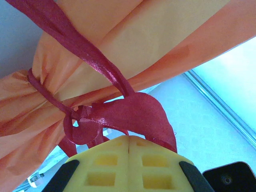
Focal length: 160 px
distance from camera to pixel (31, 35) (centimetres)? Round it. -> Roughly 11 centimetres.
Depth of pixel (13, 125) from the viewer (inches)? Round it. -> Roughly 4 inches from the viewpoint.
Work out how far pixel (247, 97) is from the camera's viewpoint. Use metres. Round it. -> 0.52 metres from the camera.
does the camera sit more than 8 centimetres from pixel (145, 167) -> nope
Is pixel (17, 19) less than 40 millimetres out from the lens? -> nope
